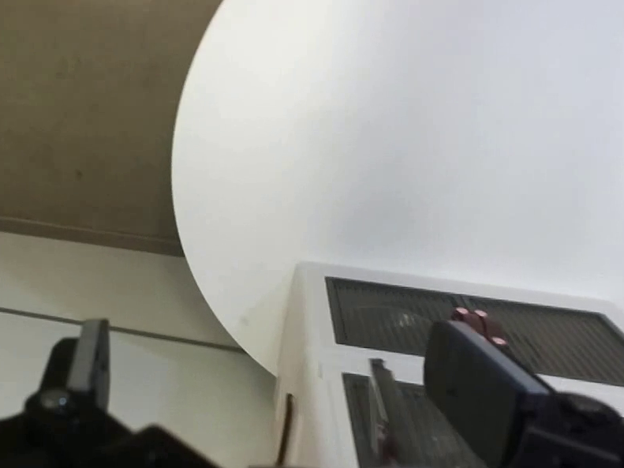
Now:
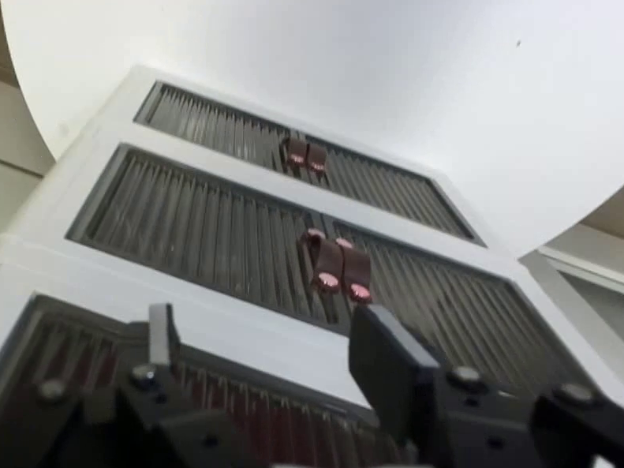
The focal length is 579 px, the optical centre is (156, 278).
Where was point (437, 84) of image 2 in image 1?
[585, 233]
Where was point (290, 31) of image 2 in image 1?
[436, 216]
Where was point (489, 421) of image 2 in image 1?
on the gripper
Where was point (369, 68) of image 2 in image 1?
[516, 231]
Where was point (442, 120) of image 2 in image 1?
[597, 261]
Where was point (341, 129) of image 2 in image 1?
[500, 283]
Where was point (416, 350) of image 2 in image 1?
on the gripper
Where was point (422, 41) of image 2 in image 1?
[561, 203]
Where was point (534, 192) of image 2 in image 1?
out of view
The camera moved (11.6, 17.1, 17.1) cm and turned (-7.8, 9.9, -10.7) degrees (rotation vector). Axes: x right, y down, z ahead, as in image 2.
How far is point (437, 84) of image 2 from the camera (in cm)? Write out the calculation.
Same point in image 1: (585, 233)
Lens distortion: small
With the camera's turn undone = (585, 233) rotated by (7.8, -9.9, 10.7) degrees = (458, 226)
Shift in y = 226 - 84 = 142 px
Pixels from centre = 226 - 278 = -52 px
Depth = (focal length * move down - pixels from centre * move ahead) / shift = (579 * 17.1 - (-52) * 17.1) / 142 = (9900.9 - (-889.2)) / 142 = 10790.1 / 142 = 76.0 cm
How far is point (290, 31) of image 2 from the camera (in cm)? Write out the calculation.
Same point in image 1: (436, 216)
Lens distortion: small
With the camera's turn undone = (436, 216) rotated by (7.8, -9.9, 10.7) degrees = (338, 184)
Shift in y = 184 - 31 = 153 px
Pixels from centre = 184 - 278 = -94 px
Depth = (focal length * move down - pixels from centre * move ahead) / shift = (579 * 17.1 - (-94) * 17.1) / 153 = (9900.9 - (-1607.4)) / 153 = 11508.3 / 153 = 75.2 cm
